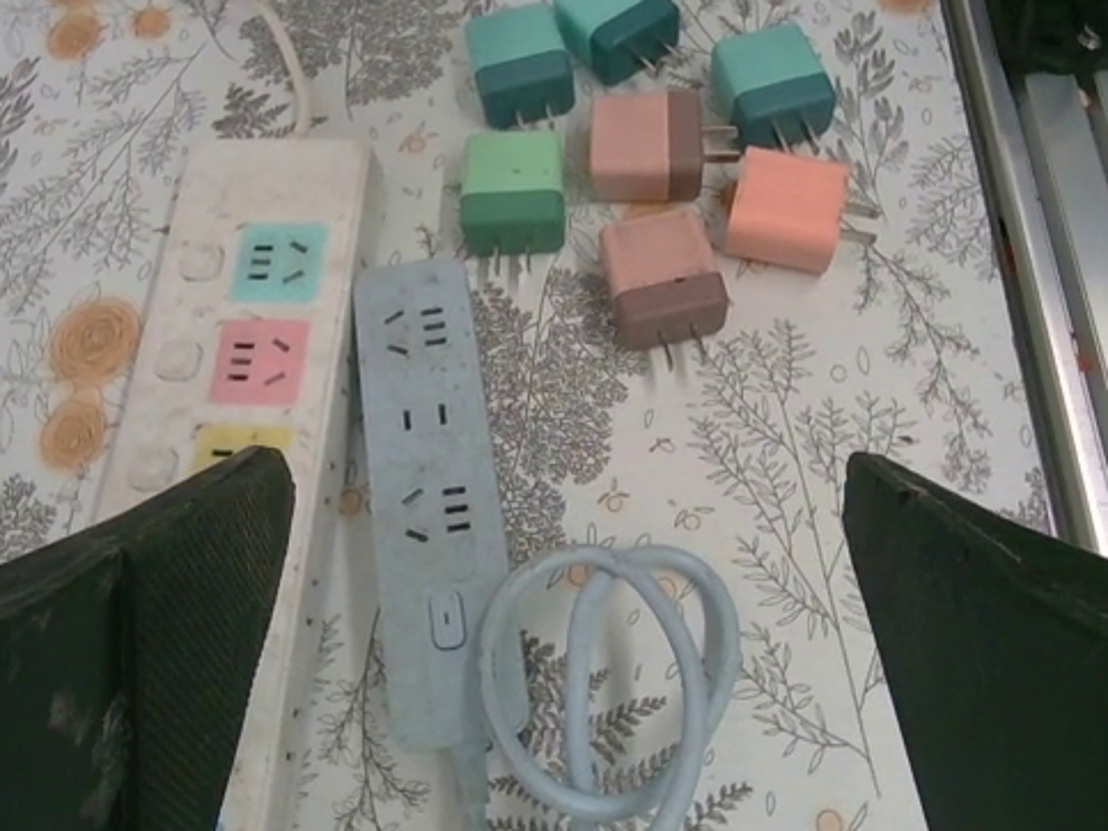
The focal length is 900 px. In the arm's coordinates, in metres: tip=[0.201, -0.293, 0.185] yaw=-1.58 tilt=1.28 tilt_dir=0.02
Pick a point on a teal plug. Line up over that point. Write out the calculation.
Teal plug: at (618, 19)
Going straight down, the gripper lands at: (609, 601)
Gap right in the image: about 0.007 m
Gap up in the image: about 0.247 m
Image right, in the arm's axes = (cos(yaw), sin(yaw)) = (cos(-1.58), sin(-1.58)) = (-0.009, -1.000)
Image up, in the arm's axes = (-sin(yaw), cos(yaw)) = (1.000, -0.009)
Move = gap right * image right + gap up * image up = 0.007 * (-0.009, -1.000) + 0.247 * (1.000, -0.009) = (0.247, -0.009) m
Goal = tip + move = (0.201, -0.293) + (0.247, -0.009) = (0.448, -0.302) m
Distance to move = sqrt(0.247^2 + (-0.009)^2) = 0.247 m
Lined up before moving (within 0.02 m)? 0.247 >= 0.02, so no
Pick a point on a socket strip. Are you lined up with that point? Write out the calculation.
Socket strip: at (423, 409)
Going straight down, the gripper lands at: (609, 601)
Gap right in the image: about -0.066 m
Gap up in the image: about 0.067 m
Image right, in the arm's axes = (cos(yaw), sin(yaw)) = (cos(-1.58), sin(-1.58)) = (-0.009, -1.000)
Image up, in the arm's axes = (-sin(yaw), cos(yaw)) = (1.000, -0.009)
Move = gap right * image right + gap up * image up = -0.066 * (-0.009, -1.000) + 0.067 * (1.000, -0.009) = (0.068, 0.065) m
Goal = tip + move = (0.201, -0.293) + (0.068, 0.065) = (0.269, -0.228) m
Distance to move = sqrt(0.068^2 + 0.065^2) = 0.094 m
Lined up (within 0.02 m)? 0.094 >= 0.02, so no
